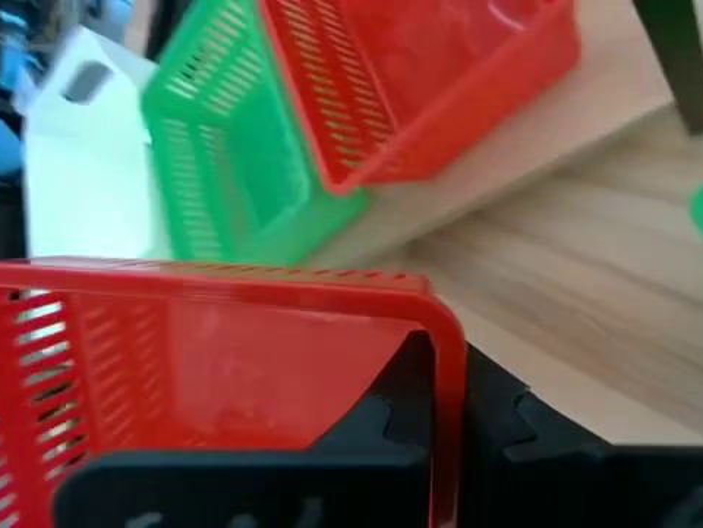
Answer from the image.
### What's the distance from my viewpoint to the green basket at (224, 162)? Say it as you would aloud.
three hundred thirty-four millimetres

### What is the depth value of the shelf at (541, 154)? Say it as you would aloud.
two hundred millimetres

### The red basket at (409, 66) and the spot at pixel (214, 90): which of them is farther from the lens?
the spot at pixel (214, 90)

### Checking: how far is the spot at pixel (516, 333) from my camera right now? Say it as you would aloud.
two hundred forty millimetres

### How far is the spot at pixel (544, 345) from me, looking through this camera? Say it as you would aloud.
two hundred twenty-nine millimetres

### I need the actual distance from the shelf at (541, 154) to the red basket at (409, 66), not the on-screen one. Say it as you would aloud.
eighty-six millimetres

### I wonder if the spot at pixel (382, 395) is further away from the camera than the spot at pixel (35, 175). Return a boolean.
false

